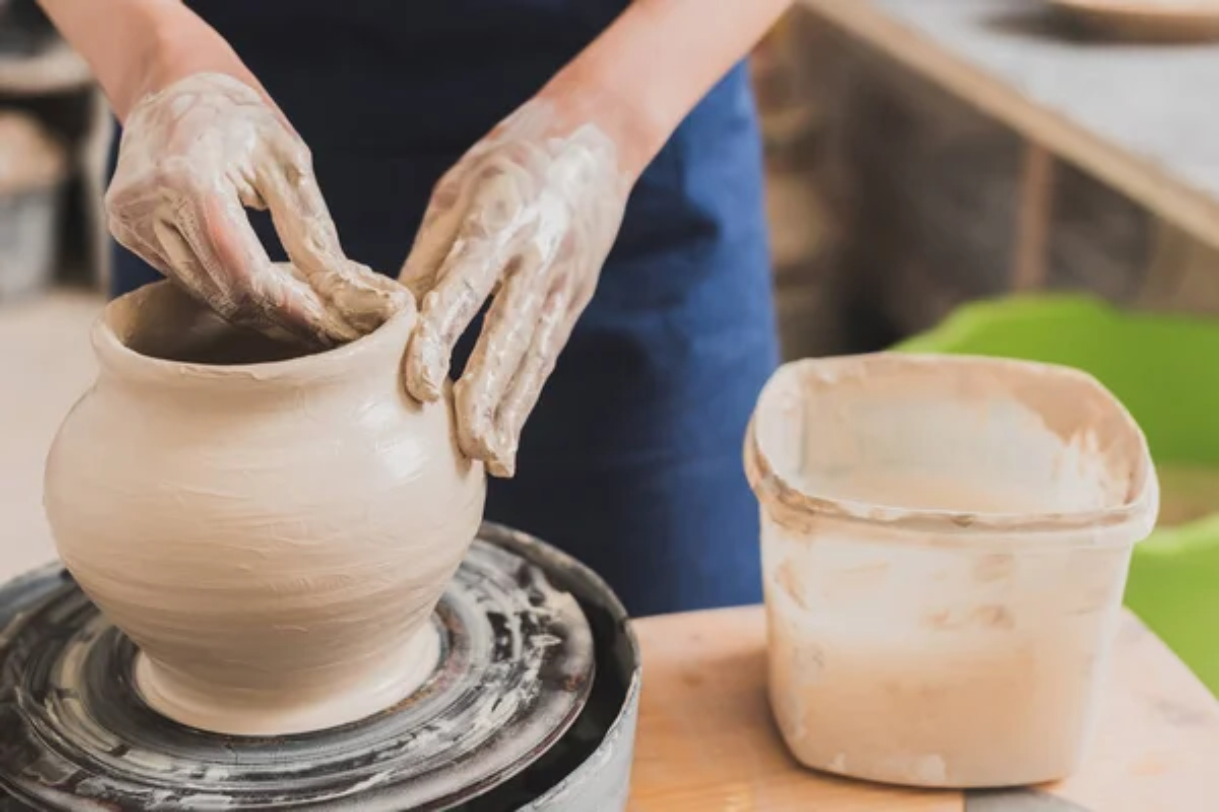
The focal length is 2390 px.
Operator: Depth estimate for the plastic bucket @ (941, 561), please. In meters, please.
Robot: 1.052 meters
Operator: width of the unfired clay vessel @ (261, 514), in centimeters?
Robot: 20.0 centimeters
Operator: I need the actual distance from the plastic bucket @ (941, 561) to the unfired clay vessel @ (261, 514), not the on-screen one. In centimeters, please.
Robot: 30.0 centimeters
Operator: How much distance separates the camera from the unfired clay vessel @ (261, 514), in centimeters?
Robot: 97.7 centimeters
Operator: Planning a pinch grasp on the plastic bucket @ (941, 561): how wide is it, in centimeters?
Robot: 19.4 centimeters
